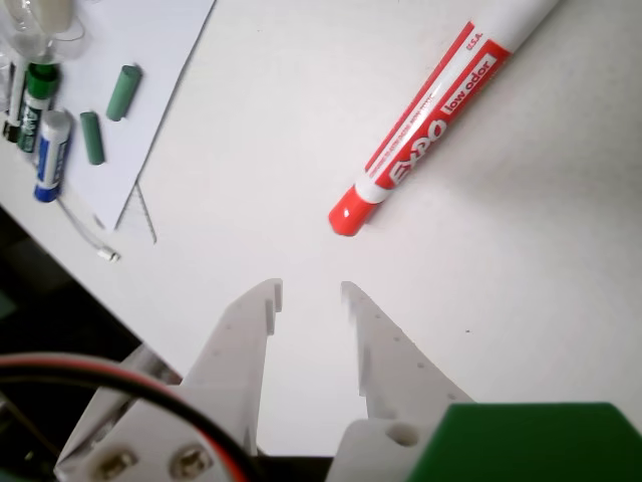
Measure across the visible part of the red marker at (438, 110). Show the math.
True size ≈ 1.7 cm
Edge pixels: (418, 92), (451, 121)
Size in pixels = √((451 − 418)² + (121 − 92)²) = 44 px
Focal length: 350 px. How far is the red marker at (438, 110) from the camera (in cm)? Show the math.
Distance from the camera = focal length × true size / size in pixels = 350 × 1.7 / 44 = 13.5 cm
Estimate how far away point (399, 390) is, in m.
0.081
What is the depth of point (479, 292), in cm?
17.9
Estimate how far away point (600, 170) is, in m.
0.131
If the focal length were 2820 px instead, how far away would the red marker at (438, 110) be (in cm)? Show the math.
Distance from the camera = focal length × true size / size in pixels = 2820 × 1.7 / 44 = 109.0 cm
